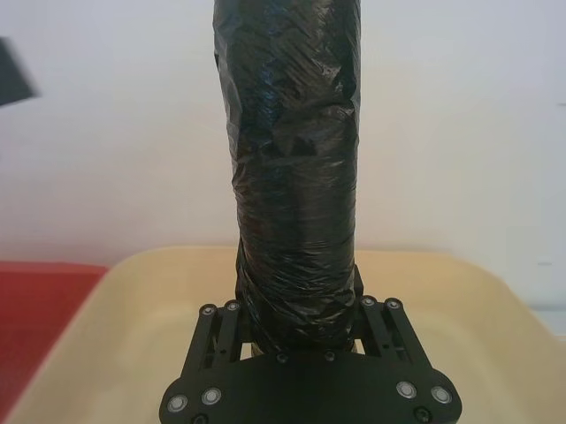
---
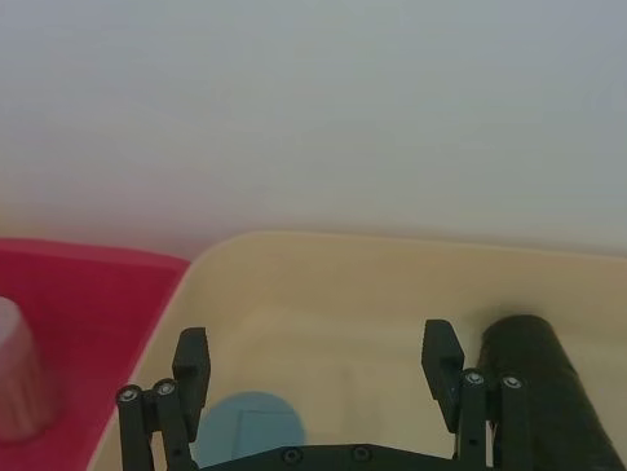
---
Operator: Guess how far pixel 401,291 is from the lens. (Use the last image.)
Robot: 33.3 centimeters
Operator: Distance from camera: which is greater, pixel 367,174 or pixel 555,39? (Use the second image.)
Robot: pixel 367,174
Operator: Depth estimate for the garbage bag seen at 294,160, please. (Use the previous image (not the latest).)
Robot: 9.9 centimeters
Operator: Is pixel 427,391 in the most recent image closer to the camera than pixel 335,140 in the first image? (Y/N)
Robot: N
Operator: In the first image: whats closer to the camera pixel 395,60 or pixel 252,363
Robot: pixel 252,363
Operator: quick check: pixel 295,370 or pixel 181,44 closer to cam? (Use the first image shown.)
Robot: pixel 295,370
